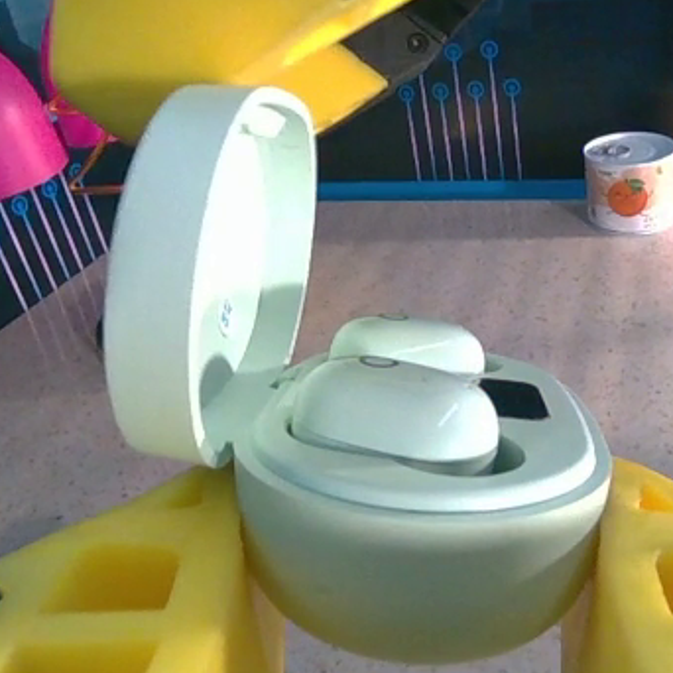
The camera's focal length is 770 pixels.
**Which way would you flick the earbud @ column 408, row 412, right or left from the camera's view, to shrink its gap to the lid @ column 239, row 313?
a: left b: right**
a: left

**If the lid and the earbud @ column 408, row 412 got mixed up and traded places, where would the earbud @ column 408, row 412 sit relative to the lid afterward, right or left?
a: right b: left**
b: left

